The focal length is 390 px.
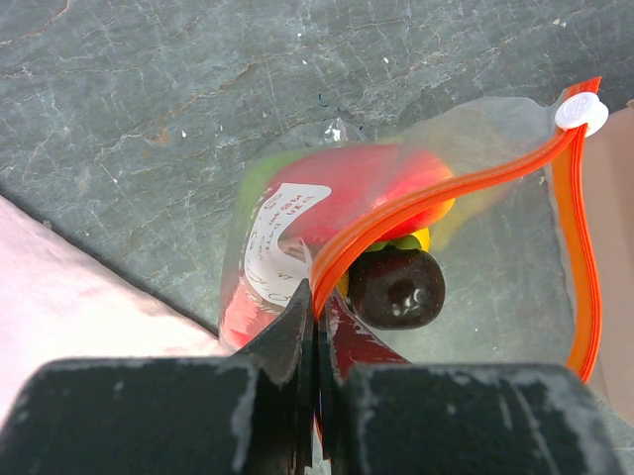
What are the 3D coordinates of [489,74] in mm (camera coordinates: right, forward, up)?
(151, 348, 147)

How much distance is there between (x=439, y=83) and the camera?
0.35 m

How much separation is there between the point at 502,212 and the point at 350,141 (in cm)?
15.6

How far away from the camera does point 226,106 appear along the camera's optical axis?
1.104ft

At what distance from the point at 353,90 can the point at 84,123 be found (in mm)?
235

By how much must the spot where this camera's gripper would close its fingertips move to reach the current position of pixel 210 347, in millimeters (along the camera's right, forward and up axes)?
(-95, 183, -77)

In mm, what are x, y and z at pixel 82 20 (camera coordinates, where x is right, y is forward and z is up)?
(-204, 325, 184)

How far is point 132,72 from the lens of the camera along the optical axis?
0.33m

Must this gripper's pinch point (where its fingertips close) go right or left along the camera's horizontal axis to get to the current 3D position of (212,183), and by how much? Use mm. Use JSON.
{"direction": "left", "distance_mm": 95}

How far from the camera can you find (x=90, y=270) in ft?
1.05

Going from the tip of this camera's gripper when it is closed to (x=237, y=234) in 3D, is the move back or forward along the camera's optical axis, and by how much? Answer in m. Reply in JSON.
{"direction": "forward", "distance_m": 0.192}

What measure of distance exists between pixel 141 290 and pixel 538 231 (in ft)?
1.20

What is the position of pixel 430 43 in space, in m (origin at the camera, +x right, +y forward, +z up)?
(0.096, 0.343, 0.173)

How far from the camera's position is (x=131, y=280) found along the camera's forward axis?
0.34 m

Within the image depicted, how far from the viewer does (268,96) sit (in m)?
0.34

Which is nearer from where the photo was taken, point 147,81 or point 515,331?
point 147,81

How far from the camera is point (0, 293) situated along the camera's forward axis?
11.98 inches

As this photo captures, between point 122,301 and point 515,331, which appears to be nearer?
point 122,301

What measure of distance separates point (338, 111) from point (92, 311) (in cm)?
26.8

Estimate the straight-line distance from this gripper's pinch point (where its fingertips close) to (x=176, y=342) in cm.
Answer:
22.8

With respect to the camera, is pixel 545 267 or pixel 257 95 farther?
pixel 545 267

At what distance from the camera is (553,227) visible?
1.184 feet

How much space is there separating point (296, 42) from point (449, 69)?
0.14 metres

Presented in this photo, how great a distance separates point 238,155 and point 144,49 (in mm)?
120

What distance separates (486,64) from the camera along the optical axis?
34.7 centimetres
